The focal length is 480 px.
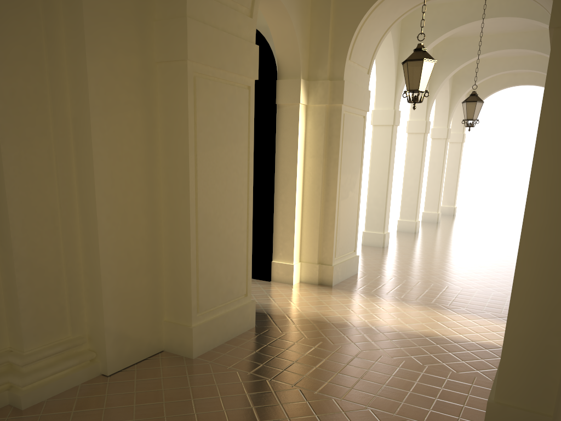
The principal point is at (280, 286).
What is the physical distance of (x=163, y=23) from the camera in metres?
5.37

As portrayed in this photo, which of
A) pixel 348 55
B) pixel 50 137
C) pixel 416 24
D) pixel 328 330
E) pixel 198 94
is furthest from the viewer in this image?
pixel 416 24

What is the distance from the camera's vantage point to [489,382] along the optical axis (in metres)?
5.81

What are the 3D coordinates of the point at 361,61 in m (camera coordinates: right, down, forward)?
(1.60, -4.48, 9.52)

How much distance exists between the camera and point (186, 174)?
5701 mm

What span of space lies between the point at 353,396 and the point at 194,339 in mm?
2155

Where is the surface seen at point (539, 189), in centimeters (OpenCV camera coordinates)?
(213, -80, 394)

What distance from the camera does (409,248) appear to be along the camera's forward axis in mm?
14772

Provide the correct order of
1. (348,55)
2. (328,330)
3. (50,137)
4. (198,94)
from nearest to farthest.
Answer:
(50,137) → (198,94) → (328,330) → (348,55)

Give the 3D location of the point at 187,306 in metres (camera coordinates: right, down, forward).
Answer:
(-1.20, 0.24, 6.14)

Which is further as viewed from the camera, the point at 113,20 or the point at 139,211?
the point at 139,211

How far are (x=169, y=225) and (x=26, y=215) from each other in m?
1.65

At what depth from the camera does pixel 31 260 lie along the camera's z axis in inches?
195

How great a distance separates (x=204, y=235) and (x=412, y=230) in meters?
13.3

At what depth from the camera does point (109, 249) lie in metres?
5.38

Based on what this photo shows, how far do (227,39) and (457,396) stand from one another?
16.5 feet

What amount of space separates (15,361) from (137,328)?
1.43m

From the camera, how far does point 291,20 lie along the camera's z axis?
332 inches

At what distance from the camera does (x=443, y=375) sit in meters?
5.98

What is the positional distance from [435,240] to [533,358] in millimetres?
12620

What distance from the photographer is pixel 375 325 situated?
7.69 m

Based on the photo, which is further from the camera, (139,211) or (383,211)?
(383,211)

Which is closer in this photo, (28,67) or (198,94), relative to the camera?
(28,67)
